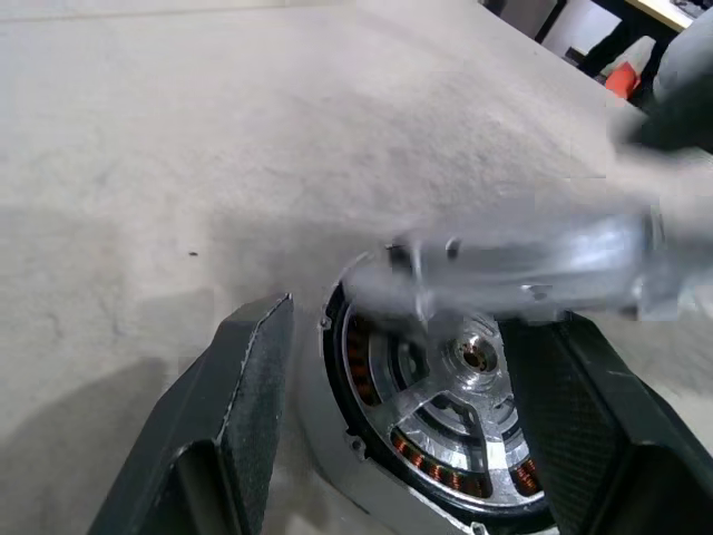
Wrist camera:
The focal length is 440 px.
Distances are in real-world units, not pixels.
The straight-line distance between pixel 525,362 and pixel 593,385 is 1.9 cm.
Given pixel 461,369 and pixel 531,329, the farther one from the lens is pixel 461,369.
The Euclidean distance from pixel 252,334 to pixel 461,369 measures 5.6 cm.
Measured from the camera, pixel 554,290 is 7.5 cm away.
